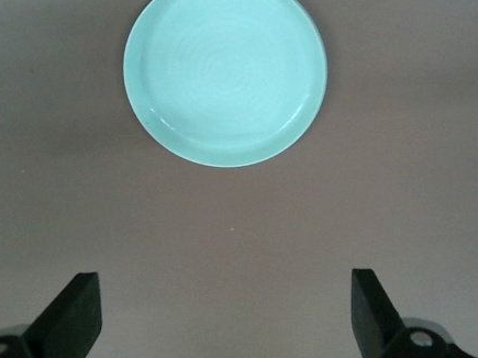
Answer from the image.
The planar move that aligns the end effector with the glossy green plate seen at (x=226, y=69) is 2 cm left and 9 cm up.
Along where the gripper points, the separation between its tips and the glossy green plate seen at (x=226, y=69) is 25 cm.
